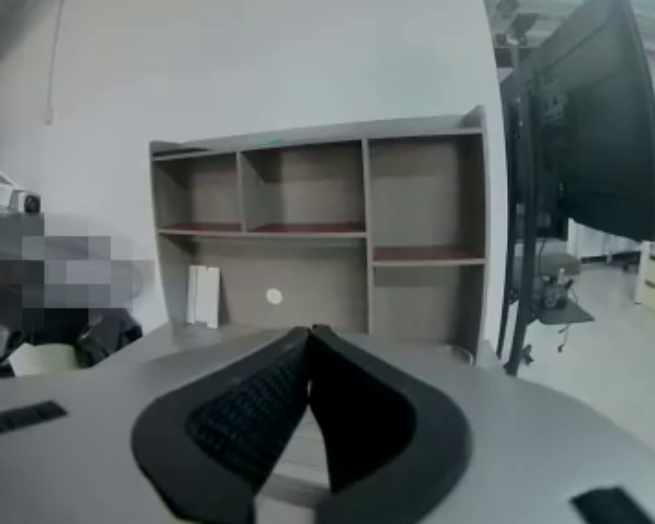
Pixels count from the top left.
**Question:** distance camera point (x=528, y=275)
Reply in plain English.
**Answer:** Point (x=528, y=275) has a depth from the camera of 1.022 metres.

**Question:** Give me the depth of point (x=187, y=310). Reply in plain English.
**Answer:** The distance from the camera to point (x=187, y=310) is 0.921 metres.

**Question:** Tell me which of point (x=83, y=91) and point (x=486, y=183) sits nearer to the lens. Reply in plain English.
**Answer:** For point (x=83, y=91) versus point (x=486, y=183), closer to the camera is point (x=486, y=183).

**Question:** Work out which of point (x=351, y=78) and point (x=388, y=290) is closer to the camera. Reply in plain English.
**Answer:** Measured from the camera, the closer of point (x=351, y=78) and point (x=388, y=290) is point (x=351, y=78).

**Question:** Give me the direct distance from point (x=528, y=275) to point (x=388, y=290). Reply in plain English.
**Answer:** The actual distance between point (x=528, y=275) and point (x=388, y=290) is close to 0.697 metres.

